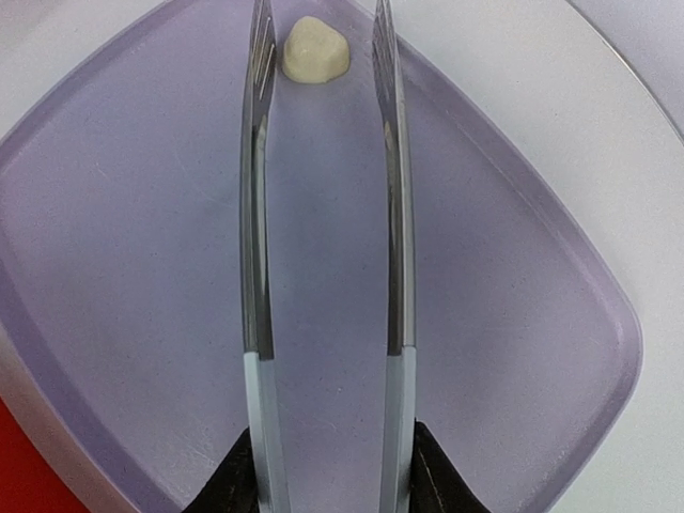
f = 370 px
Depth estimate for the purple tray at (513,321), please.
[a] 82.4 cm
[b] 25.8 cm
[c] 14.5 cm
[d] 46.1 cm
c
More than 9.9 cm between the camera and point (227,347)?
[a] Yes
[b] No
a
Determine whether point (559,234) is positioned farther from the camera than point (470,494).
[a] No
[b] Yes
b
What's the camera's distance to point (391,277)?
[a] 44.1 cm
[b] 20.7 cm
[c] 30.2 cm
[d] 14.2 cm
d
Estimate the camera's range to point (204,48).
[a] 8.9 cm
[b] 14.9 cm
b
